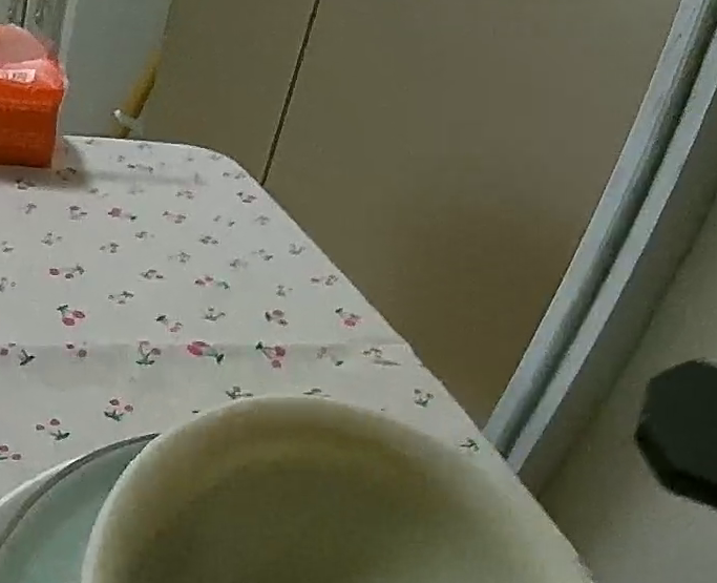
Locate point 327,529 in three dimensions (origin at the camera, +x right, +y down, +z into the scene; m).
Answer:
(-0.006, 0.051, 0.161)

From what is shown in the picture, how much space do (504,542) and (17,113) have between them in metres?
0.370

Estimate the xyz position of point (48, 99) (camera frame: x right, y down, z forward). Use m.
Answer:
(-0.171, -0.116, 0.408)

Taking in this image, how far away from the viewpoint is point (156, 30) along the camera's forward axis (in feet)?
4.014

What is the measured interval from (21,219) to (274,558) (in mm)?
282

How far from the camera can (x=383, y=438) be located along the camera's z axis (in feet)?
0.551

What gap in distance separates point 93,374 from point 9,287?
0.223ft

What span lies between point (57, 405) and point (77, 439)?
1.8 centimetres

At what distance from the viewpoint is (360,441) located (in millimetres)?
166

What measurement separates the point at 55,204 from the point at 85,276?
7.7 centimetres

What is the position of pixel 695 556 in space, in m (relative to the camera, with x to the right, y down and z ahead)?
(0.189, 0.130, 0.369)

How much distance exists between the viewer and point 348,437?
0.543 feet

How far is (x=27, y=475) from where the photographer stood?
232 mm

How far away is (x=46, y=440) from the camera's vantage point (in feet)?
0.815

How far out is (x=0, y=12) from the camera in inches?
42.62

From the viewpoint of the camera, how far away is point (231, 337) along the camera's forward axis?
0.338 m

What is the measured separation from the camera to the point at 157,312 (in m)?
0.336

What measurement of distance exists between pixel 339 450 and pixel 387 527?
0.020 meters
